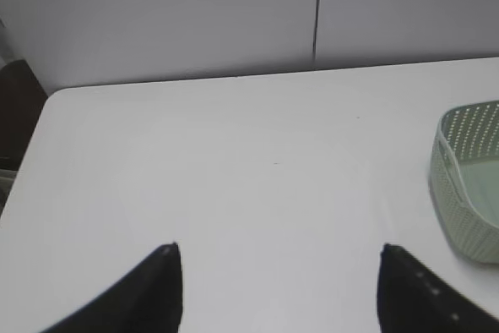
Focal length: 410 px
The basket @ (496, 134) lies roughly 43.3 centimetres from the fingertips.
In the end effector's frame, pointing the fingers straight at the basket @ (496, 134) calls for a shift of 24.6 centimetres to the right and 6.0 centimetres down.
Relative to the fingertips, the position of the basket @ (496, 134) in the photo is higher.
